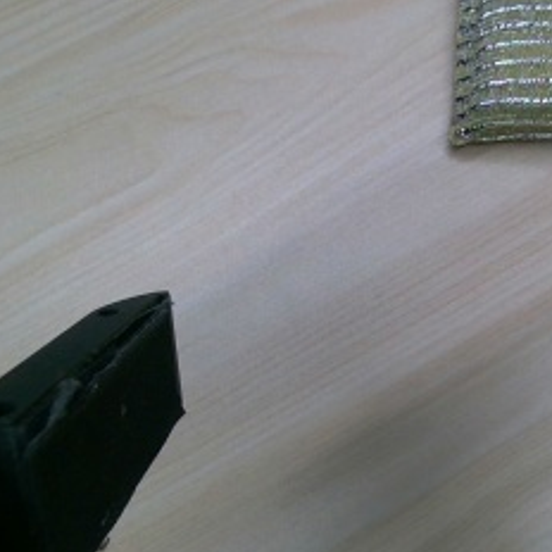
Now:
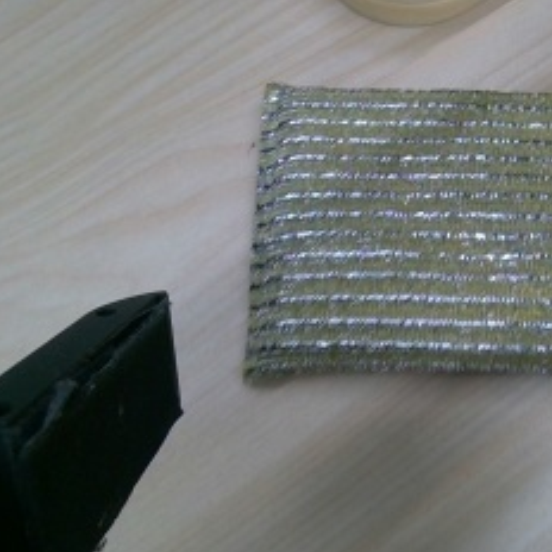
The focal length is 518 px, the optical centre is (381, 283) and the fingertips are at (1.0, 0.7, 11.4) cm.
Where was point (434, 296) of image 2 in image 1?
out of view
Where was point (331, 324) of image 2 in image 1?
[545, 84]
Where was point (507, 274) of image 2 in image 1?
out of view
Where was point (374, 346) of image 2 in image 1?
out of view
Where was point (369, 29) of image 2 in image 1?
out of view
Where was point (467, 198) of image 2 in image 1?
out of view
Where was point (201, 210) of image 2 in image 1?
out of view
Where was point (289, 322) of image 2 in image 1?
[503, 82]
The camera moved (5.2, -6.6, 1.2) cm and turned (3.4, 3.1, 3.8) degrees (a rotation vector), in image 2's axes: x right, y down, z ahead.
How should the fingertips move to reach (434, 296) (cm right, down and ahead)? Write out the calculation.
Same point in image 1: out of view, so can't triangulate
Estimated depth ≈ 15.2 cm
Right of the camera = (x − centre x) × depth / focal length = (434 − 381) × 15.2 / 518 = 1.6 cm
Down from the camera = (y − centre y) × depth / focal length = (296 − 283) × 15.2 / 518 = 0.4 cm
Offset = (right, down, depth) − fingertips = (1.6, 0.4, 15.2) − (1.0, 0.7, 11.4) = (0.6, -0.3, 3.8) cm
Between the fingers? no
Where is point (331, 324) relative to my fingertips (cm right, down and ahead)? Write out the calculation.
Same point in image 1: (545, 84)
Lens distortion: small
With the camera's turn undone = (545, 84) rotated by (-3.4, -3.1, -3.8) degrees = (500, 112)
Shift in y = 112 − 324 = -212 px
Pixels from centre = 112 − 283 = -171 px
Depth = (focal length × move down − pixels from centre × move ahead) / shift = (518 × (-6.6) − (-171) × 1.2) / (-212) = (-3418.8 − (-205.2)) / (-212) = -3213.6 / (-212) = 15.2 cm
Right of the camera = (x − centre x) × depth / focal length = (331 − 381) × 15.2 / 518 = -1.5 cm
Down from the camera = (y − centre y) × depth / focal length = (324 − 283) × 15.2 / 518 = 1.2 cm
Offset = (right, down, depth) − fingertips = (-1.5, 1.2, 15.2) − (1.0, 0.7, 11.4) = (-2.5, 0.5, 3.8) cm
Between the fingers? no
